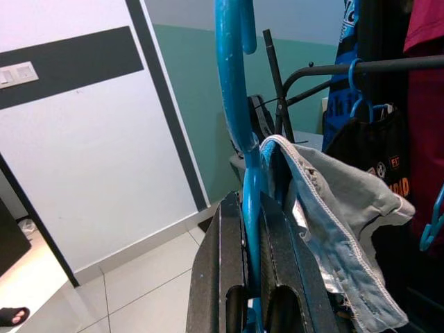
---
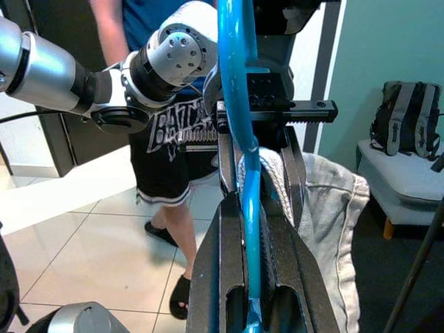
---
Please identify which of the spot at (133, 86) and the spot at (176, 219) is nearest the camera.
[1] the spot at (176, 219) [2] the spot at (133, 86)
2
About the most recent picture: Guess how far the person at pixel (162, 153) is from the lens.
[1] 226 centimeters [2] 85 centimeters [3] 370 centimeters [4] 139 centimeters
2
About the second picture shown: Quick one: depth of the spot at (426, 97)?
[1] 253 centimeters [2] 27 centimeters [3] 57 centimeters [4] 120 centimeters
4
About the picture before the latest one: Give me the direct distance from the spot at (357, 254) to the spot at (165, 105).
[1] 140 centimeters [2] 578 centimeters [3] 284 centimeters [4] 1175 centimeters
1
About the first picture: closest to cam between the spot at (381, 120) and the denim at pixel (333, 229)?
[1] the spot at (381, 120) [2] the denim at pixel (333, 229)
2
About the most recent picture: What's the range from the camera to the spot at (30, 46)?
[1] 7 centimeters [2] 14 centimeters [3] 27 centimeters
3
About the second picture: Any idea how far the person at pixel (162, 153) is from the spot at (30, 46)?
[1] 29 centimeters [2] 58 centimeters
2
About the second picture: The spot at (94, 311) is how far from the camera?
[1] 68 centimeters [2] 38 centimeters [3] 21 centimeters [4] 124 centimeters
2
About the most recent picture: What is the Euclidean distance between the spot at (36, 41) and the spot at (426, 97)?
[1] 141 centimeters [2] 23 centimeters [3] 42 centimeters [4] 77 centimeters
1
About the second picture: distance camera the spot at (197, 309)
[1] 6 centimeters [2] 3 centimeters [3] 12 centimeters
1
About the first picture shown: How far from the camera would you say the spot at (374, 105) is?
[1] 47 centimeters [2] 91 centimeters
1
